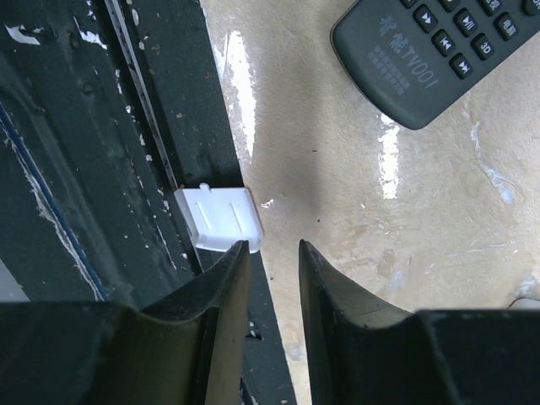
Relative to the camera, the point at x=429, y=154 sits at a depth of 15 centimetres.
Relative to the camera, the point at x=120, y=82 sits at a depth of 14 centimetres.
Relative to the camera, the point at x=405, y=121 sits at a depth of 12 centimetres.
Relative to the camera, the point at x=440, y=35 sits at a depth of 10 centimetres.
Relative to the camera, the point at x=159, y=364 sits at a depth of 5 centimetres.
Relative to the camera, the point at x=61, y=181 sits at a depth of 16 centimetres.
